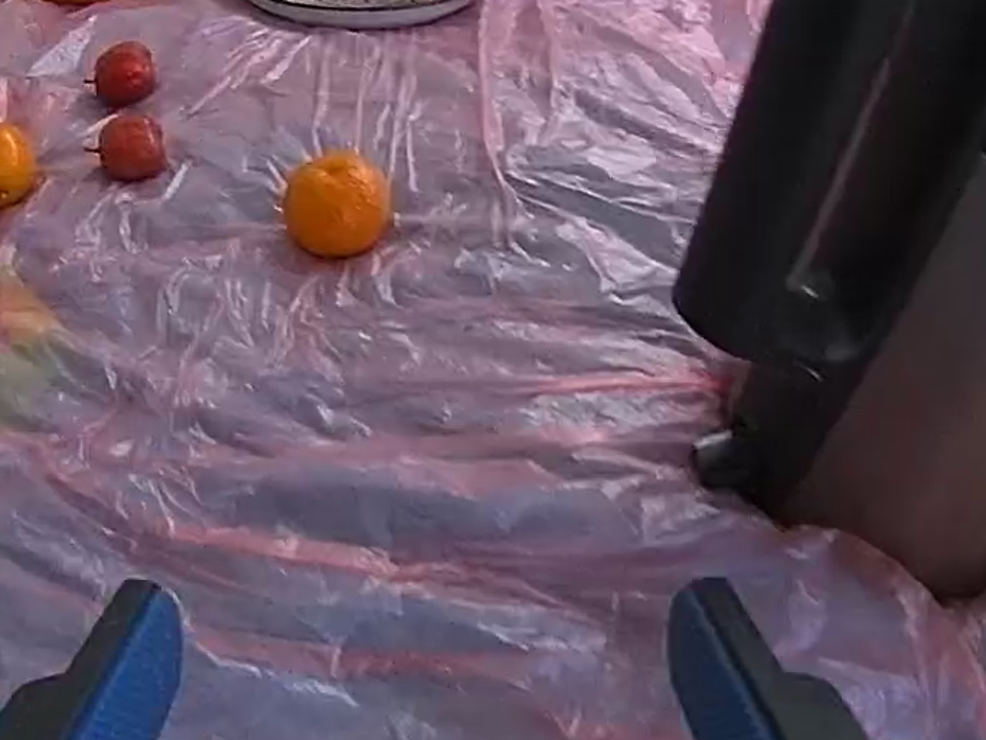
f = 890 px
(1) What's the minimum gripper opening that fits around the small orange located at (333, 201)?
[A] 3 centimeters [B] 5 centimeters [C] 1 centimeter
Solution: B
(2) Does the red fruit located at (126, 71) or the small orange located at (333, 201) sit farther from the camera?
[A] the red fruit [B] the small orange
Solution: A
